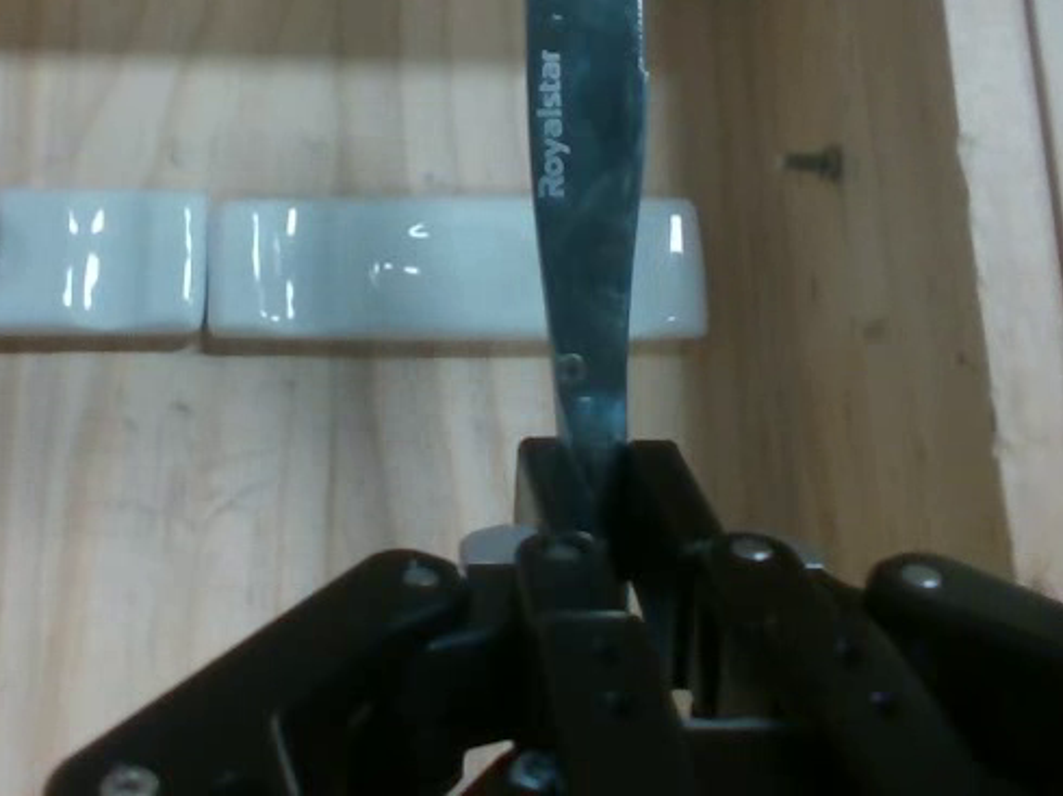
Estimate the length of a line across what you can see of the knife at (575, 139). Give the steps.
Actual size ≈ 1.5 cm
Edge pixels: (531, 141), (646, 138)
Apparent size = √((646 - 531)² + (141 - 138)²) = 115 px
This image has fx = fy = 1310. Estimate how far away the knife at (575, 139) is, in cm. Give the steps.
Distance from the camera = focal length × actual size / apparent size = 1310 × 1.5 / 115 = 17.1 cm
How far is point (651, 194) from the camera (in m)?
0.32
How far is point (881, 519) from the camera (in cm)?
25.3
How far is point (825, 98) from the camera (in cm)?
28.1
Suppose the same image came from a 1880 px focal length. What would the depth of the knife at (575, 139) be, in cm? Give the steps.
Distance from the camera = focal length × actual size / apparent size = 1880 × 1.5 / 115 = 24.5 cm
